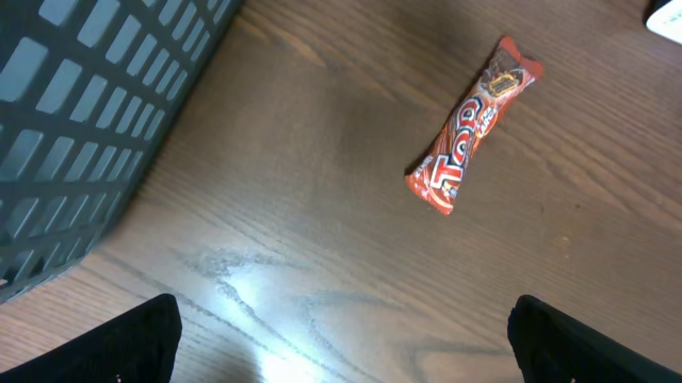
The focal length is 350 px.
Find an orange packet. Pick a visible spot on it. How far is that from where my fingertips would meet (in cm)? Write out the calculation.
Where the fingertips would meet: pixel (339, 314), depth ~ 9.5 cm
Orange packet: pixel (513, 70), depth ~ 33.4 cm
Ahead = object depth - fingertip depth = 33.4 - 9.5 = 23.9 cm
Right of the fingertips ~ 16.6 cm
Down from the fingertips ~ -15.2 cm
Total distance = sqrt(ahead**2 + right**2 + down**2) = sqrt(23.9**2 + 16.6**2 + (-15.2)**2) = 32.8 cm
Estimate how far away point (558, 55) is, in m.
0.352
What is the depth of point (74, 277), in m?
0.321
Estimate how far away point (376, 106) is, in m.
0.340
